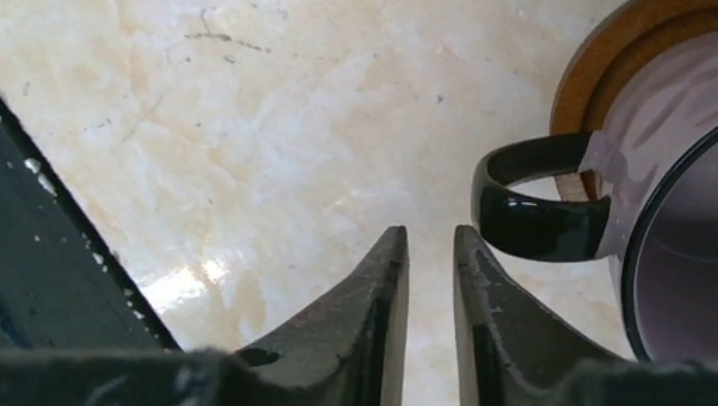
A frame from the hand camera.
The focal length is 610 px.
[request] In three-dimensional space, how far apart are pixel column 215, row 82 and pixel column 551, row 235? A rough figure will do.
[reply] 15 centimetres
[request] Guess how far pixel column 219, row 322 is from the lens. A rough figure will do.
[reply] 28 centimetres
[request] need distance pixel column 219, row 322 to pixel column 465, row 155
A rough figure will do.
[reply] 13 centimetres
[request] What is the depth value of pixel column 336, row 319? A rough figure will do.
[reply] 9 centimetres
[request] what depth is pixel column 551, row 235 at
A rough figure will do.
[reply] 13 centimetres
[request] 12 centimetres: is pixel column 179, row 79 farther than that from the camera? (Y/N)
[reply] Y
